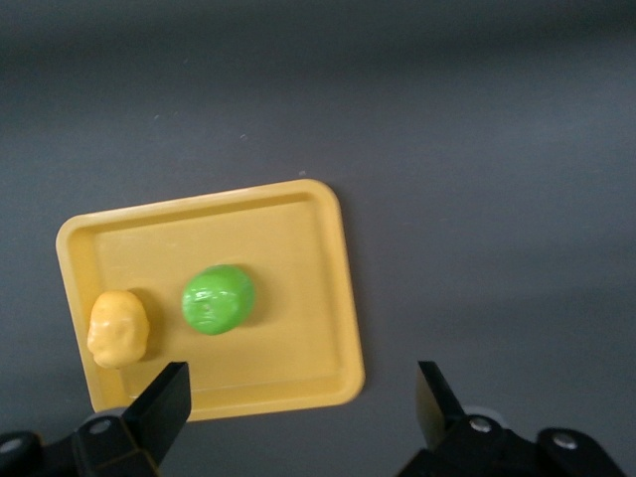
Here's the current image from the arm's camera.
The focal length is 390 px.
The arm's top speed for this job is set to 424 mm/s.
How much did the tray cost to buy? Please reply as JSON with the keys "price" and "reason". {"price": null, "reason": "The photo doesn't show what the tray cost, so I can't tell."}
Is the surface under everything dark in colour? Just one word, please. Yes
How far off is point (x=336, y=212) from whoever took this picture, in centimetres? 42.3
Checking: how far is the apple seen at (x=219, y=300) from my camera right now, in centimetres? 40.2
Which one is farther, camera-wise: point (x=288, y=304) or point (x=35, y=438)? point (x=288, y=304)
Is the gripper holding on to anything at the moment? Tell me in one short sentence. No, the gripper's jaws are open and not holding anything.
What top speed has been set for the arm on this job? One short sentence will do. The arm's top speed is set to 424 mm/s.
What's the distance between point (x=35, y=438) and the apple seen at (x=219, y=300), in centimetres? 30.3
